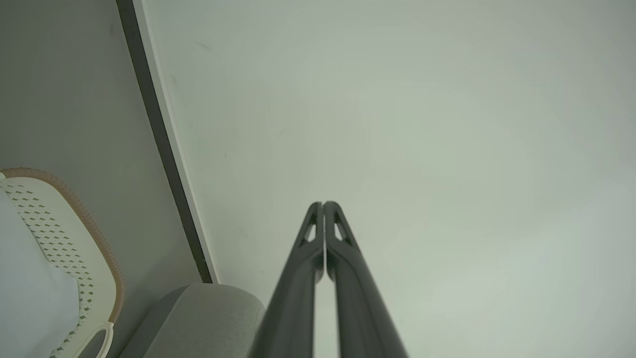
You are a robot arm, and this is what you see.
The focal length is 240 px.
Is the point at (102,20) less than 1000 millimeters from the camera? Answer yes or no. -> Yes.
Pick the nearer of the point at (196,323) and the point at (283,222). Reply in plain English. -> The point at (196,323) is in front.
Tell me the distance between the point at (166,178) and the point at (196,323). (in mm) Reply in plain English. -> I'd say 431 millimeters.
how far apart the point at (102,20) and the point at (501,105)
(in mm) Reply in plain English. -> Around 952 millimeters.
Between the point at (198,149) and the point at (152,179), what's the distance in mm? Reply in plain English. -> approx 154 millimeters
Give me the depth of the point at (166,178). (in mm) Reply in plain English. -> About 744 millimeters.
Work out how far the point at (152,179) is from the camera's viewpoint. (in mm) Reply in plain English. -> Its depth is about 686 millimeters.
